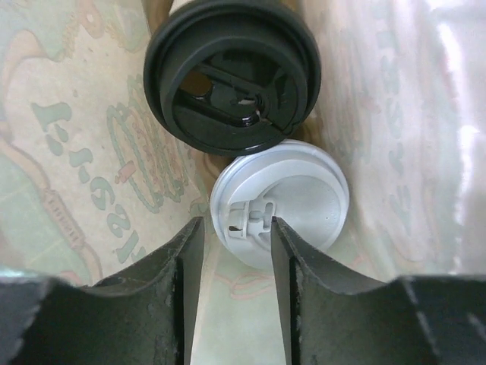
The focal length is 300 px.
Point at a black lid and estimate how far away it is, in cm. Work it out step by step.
Position in the image: (231, 72)
Opposite edges: (143, 78), (320, 78)
Size in pixels = 320 − 143 = 177 px
Physical size ≈ 8.4 cm
Depth = focal length × physical size / size in pixels = 300 × 8.4 / 177 = 14.2 cm
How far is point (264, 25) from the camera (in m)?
0.129
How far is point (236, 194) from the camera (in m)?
0.173
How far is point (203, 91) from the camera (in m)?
0.146
